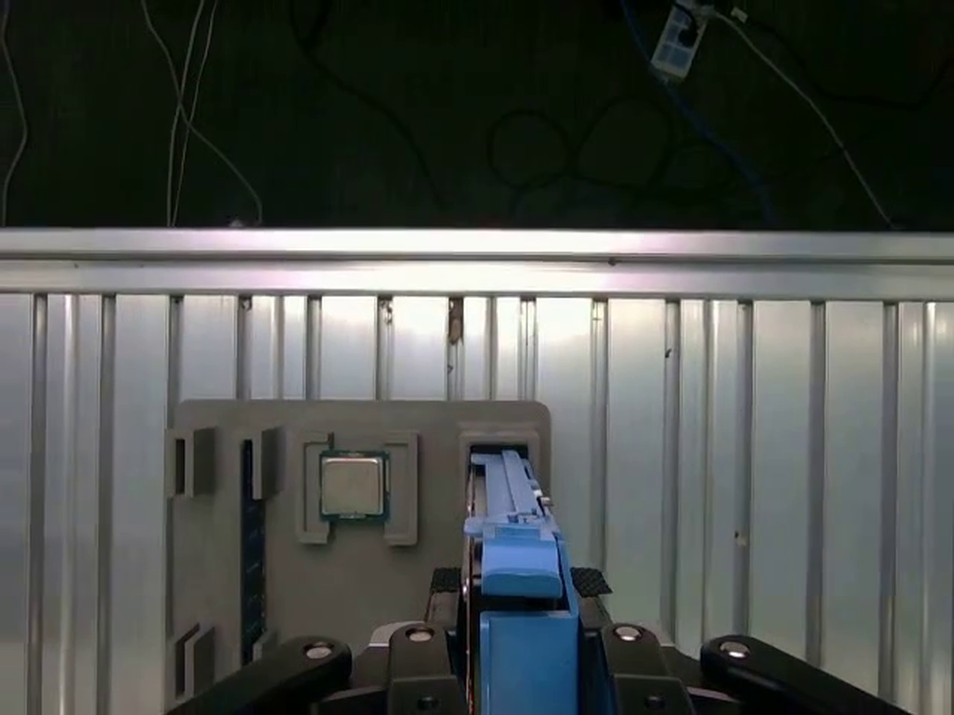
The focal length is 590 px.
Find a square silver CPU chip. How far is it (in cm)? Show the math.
Pixel: (352, 475)
Edges: (321, 485), (385, 485)
Apparent span = 385 - 321 = 64 px
Physical span ≈ 3.4 cm
Distance = focal length * physical span / apparent span = 590 * 3.4 / 64 = 31.3 cm
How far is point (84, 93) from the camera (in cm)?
121.0
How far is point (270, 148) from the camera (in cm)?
119.0
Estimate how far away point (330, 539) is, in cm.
31.9
